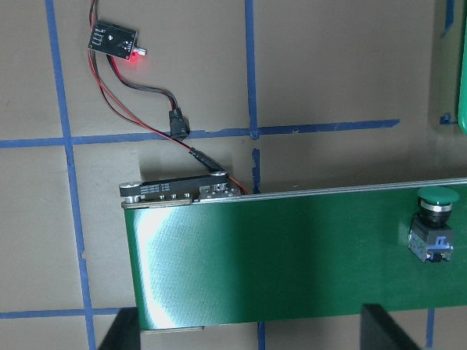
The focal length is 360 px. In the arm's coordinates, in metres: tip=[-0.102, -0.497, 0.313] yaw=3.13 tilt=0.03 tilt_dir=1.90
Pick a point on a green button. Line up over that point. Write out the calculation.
Green button: at (434, 194)
Spot straight below the gripper: (229, 204)
Error right in the image: about 0.225 m
Error up in the image: about 0.007 m
Image right, in the arm's axes = (cos(yaw), sin(yaw)) = (cos(3.13), sin(3.13)) = (-1.000, 0.012)
Image up, in the arm's axes = (-sin(yaw), cos(yaw)) = (-0.012, -1.000)
Move = error right * image right + error up * image up = 0.225 * (-1.000, 0.012) + 0.007 * (-0.012, -1.000) = (-0.225, -0.004) m
Target = tip + move = (-0.102, -0.497) + (-0.225, -0.004) = (-0.327, -0.501) m
Length of the move = sqrt((-0.225)^2 + (-0.004)^2) = 0.225 m
Already lined up (within 0.02 m)? 0.225 >= 0.02, so no
